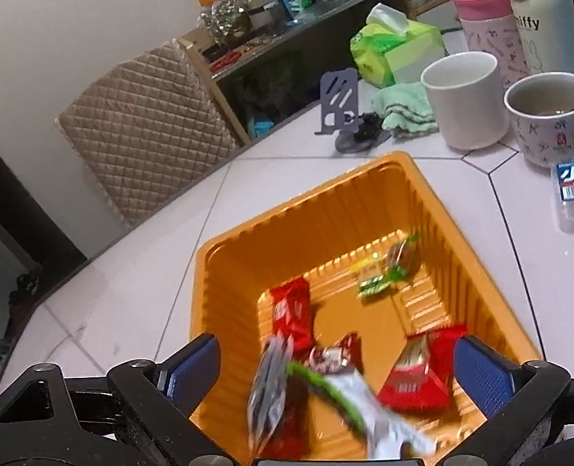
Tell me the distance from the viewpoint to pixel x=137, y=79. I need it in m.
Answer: It's roughly 1.139 meters from the lens.
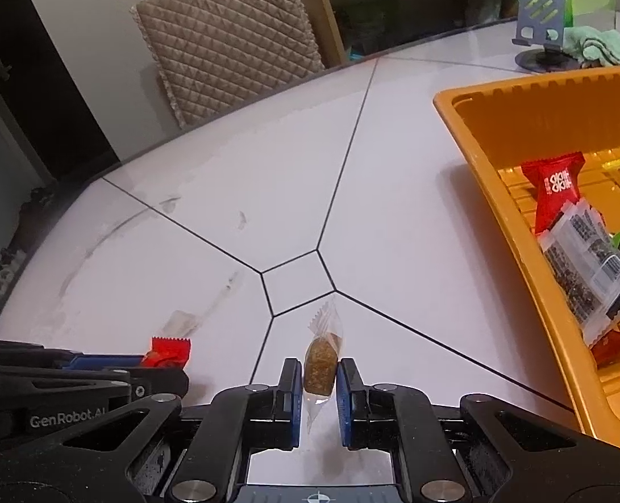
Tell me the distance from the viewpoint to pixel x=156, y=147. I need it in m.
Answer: It's roughly 0.571 meters from the lens.
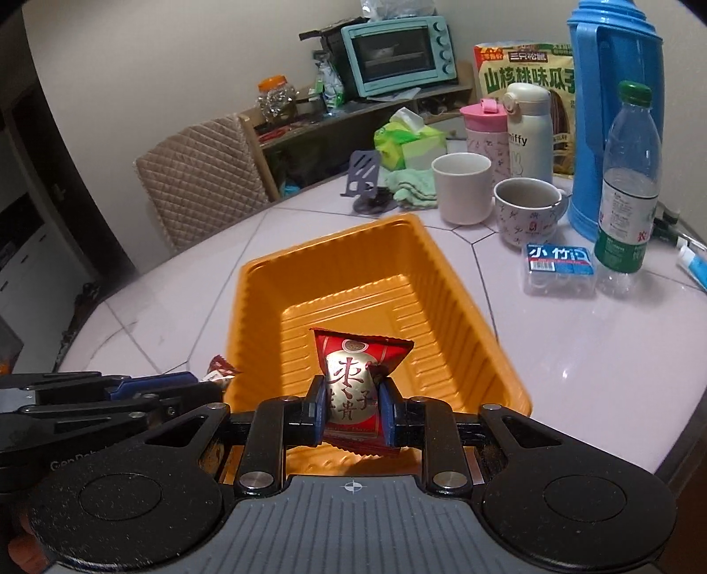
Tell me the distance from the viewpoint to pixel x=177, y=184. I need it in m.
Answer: It's roughly 1.037 meters from the lens.
